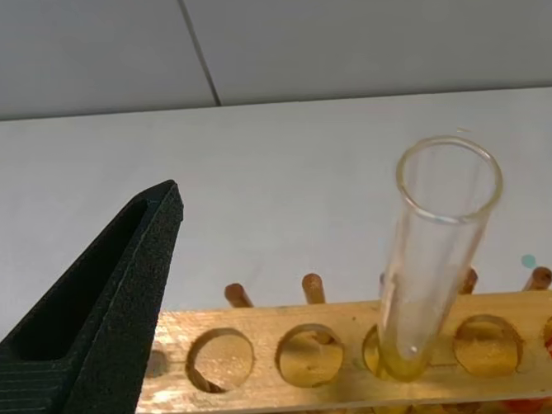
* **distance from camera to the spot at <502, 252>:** 280 mm
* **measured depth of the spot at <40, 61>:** 356 mm
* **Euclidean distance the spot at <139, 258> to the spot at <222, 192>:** 236 mm
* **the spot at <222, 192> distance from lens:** 335 mm
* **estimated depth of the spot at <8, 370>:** 77 mm
